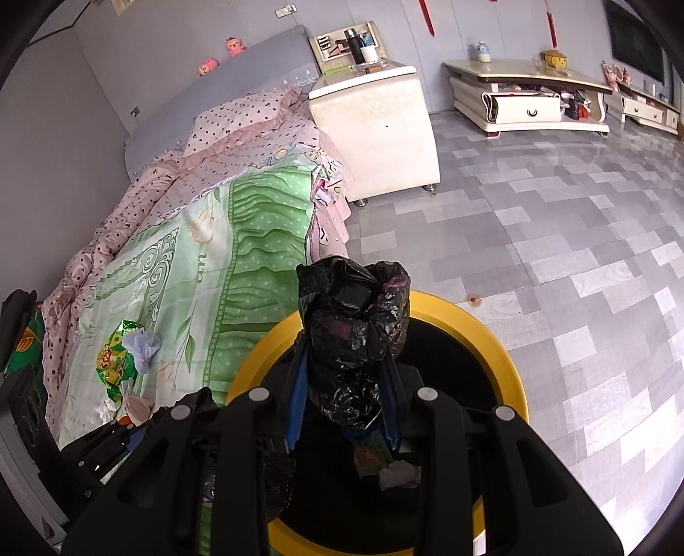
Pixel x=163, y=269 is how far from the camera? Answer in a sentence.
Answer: In this image, the depth of pixel x=163, y=269 is roughly 51.8 centimeters.
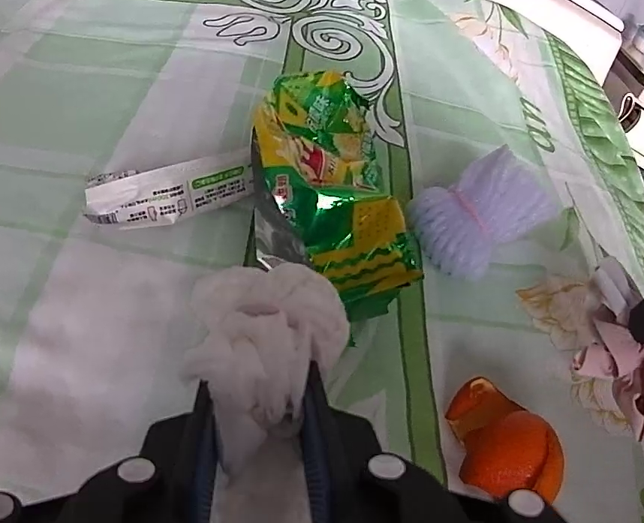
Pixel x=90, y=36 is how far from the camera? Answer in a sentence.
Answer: In this image, the depth of pixel x=90, y=36 is roughly 32.9 centimeters.
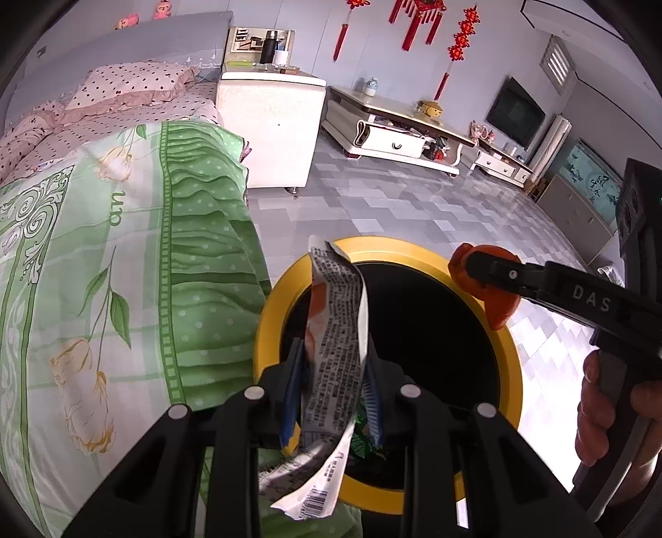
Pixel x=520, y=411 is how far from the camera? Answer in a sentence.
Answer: In this image, the depth of pixel x=520, y=411 is roughly 17.9 centimeters.
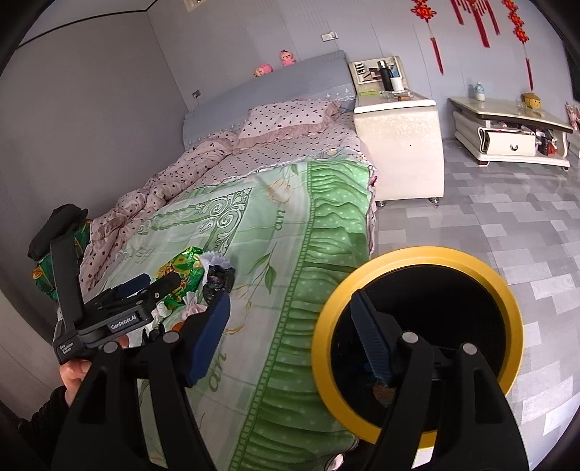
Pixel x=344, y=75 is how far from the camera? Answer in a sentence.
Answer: In this image, the depth of pixel x=344, y=75 is roughly 148.9 centimeters.
